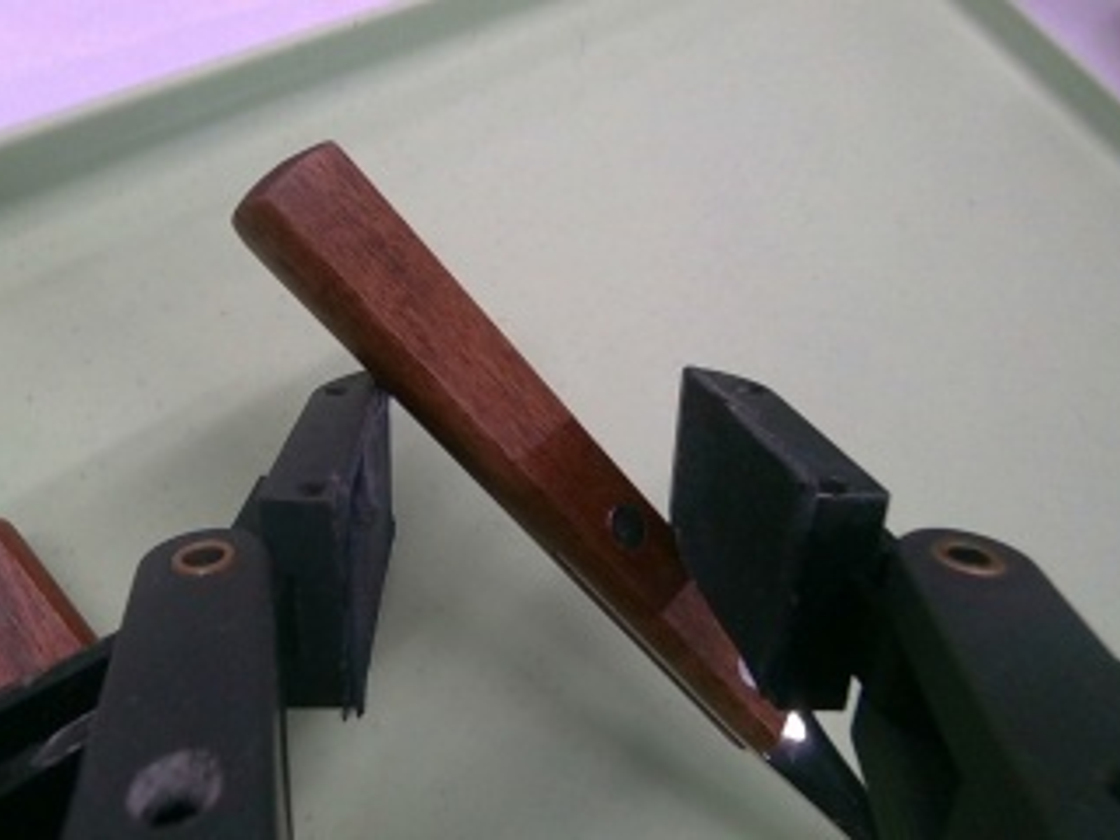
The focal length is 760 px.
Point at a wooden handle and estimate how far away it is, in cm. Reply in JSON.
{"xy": [327, 236], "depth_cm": 8.3}
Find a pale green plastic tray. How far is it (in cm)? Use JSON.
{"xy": [785, 194], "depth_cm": 19.8}
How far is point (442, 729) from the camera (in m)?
0.112
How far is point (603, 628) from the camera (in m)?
0.128
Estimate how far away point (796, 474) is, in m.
0.072
